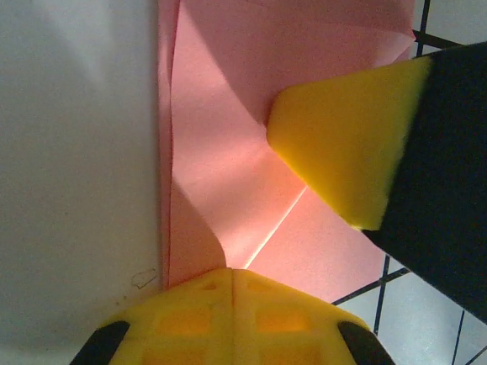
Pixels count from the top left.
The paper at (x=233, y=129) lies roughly 1.7 in from the fingertips.
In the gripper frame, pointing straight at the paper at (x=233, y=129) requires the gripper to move up.
